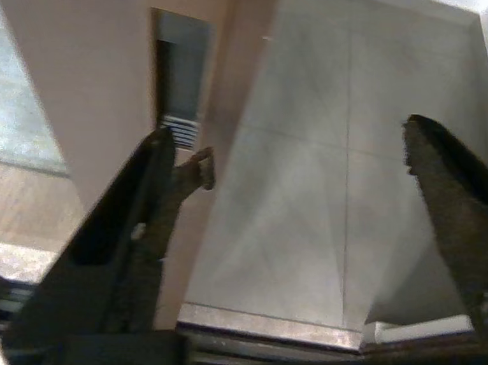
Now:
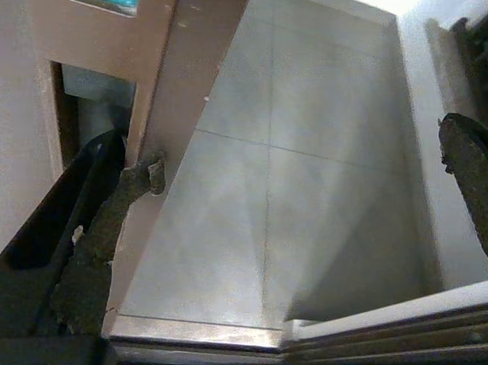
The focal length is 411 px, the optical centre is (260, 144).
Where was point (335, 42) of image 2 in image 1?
[414, 45]
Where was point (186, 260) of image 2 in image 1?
[269, 257]
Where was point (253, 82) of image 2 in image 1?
[331, 86]
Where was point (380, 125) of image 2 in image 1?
[462, 128]
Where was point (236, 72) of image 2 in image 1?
[315, 76]
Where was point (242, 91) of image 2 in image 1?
[321, 95]
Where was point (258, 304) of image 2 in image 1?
[338, 305]
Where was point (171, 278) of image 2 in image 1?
[255, 273]
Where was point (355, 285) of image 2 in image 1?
[437, 291]
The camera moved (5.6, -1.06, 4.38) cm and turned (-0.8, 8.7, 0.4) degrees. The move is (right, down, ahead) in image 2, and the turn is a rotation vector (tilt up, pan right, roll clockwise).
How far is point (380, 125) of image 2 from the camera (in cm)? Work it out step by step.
Same point in image 1: (462, 128)
Lens distortion: small
With the camera's turn undone = (462, 128) rotated by (0.8, -8.7, -0.4) degrees = (389, 122)
Disparity in x = 389 - 380 = 9 px, too small to triangulate
Depth by eye ~ 154.0 cm
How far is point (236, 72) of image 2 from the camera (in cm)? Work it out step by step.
Same point in image 1: (315, 76)
Lens distortion: small
With the camera's turn undone = (315, 76) rotated by (0.8, -8.7, -0.4) degrees = (252, 71)
Disparity in x = 252 - 236 = 16 px
Pixels from centre = 252 - 260 = -8 px
Depth = (focal length * move right - pixels from centre * move ahead) / disparity = (411 * 5.6 - (-8) * 4.38) / 16 = (2301.6 - (-35.04)) / 16 = 2336.64 / 16 = 146.0 cm
